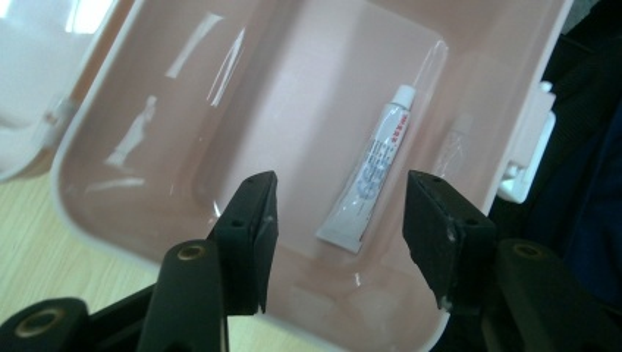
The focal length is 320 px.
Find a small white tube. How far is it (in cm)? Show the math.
Location: (374, 170)
Edges: (336, 244), (412, 105)
Apparent size = √((412 − 336)² + (244 − 105)²) = 158 px
Real size ≈ 12.5 cm
Depth = focal length × real size ÷ apparent size = 320 × 12.5 ÷ 158 = 25.3 cm
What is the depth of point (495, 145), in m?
0.135
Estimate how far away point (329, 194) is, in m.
0.248
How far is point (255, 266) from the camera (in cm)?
7.5
